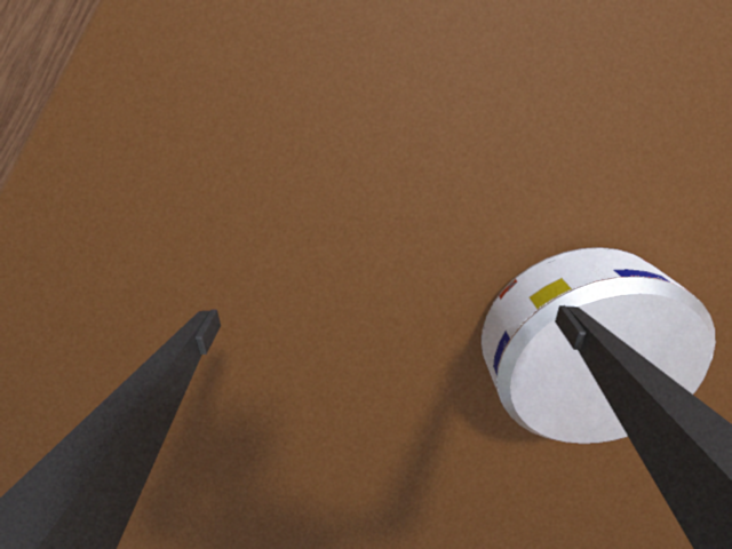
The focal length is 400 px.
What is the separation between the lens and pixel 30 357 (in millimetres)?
202

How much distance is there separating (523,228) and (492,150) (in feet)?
0.119

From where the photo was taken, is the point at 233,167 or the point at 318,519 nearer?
the point at 233,167

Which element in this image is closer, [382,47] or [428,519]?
[382,47]

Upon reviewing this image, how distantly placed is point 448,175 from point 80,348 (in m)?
0.194

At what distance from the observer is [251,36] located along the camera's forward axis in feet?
0.451

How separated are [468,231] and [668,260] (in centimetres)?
9.0

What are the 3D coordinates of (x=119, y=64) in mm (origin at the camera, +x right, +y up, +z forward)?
(-87, 74, 142)

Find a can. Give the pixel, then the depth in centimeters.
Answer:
(557, 372), 16.0 centimeters

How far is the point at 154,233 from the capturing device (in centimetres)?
17.1

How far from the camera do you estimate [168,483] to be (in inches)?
9.72

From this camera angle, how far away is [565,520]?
263 mm

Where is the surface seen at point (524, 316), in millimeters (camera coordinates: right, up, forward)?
(61, -16, 156)

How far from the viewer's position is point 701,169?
0.158 m

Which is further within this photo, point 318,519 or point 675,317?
point 318,519

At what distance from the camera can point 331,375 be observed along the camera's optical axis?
8.14 inches

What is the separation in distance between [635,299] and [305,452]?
7.27 inches

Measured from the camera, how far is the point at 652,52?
0.139 metres
